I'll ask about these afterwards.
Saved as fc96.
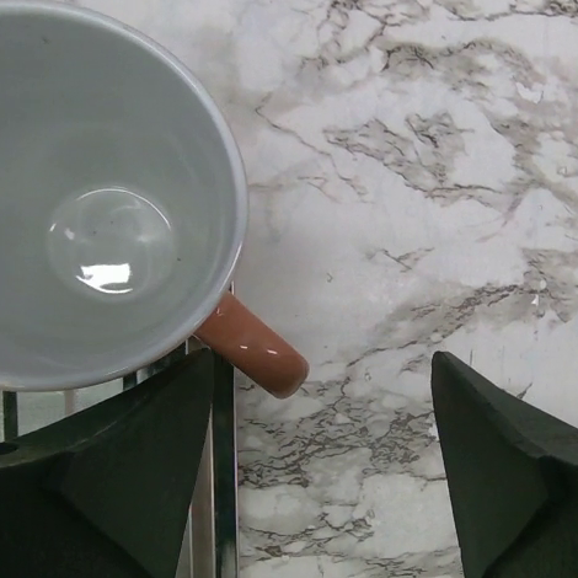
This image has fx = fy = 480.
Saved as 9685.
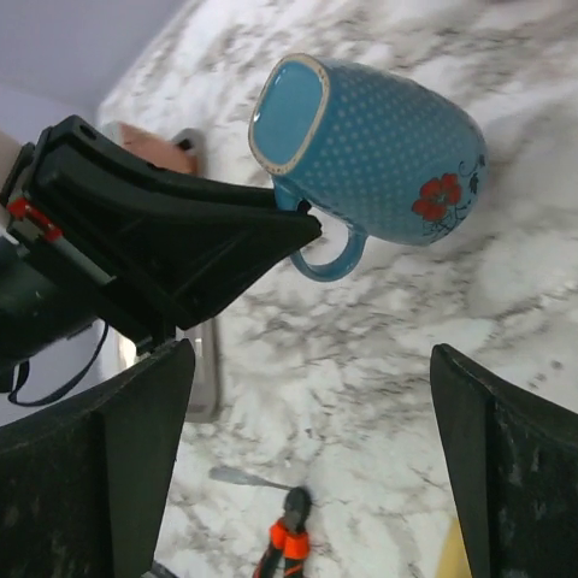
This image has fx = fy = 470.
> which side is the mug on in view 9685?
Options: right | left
right
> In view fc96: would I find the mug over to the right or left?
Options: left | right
left
